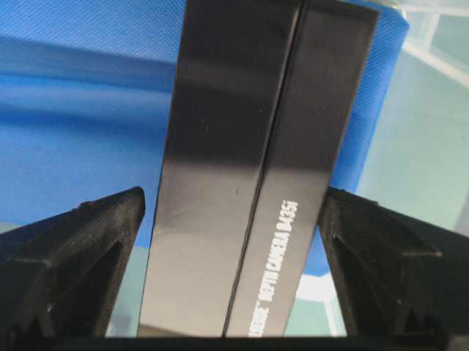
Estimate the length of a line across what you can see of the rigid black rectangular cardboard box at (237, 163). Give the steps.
Physical size ≈ 5.1 cm
Edges: (165, 153), (328, 177)
Size in the image = √((328 - 165)² + (177 - 153)²) = 165 px
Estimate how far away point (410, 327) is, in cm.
9.8
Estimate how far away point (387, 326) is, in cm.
11.4
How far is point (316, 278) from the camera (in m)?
0.272
